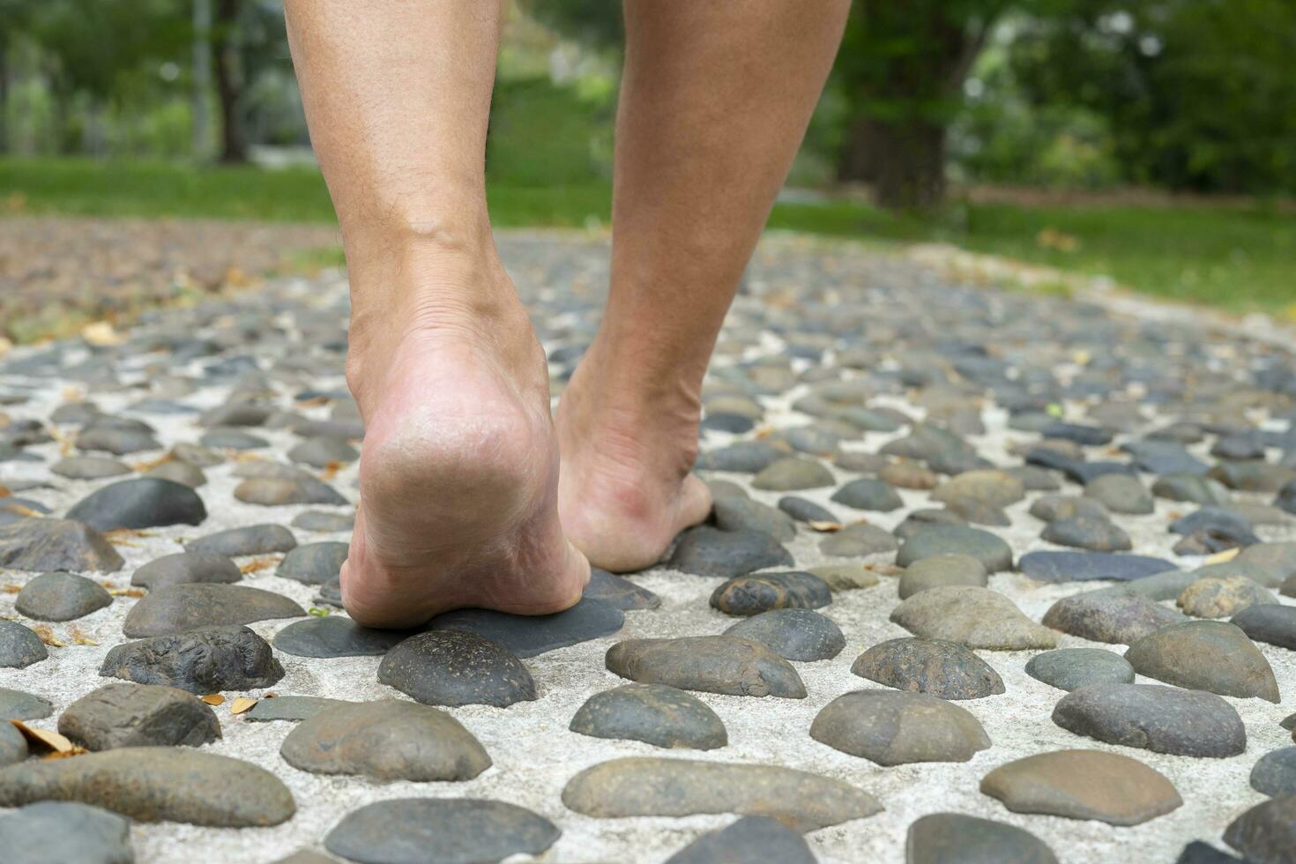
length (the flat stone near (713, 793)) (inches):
4.1
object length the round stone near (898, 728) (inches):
2.5
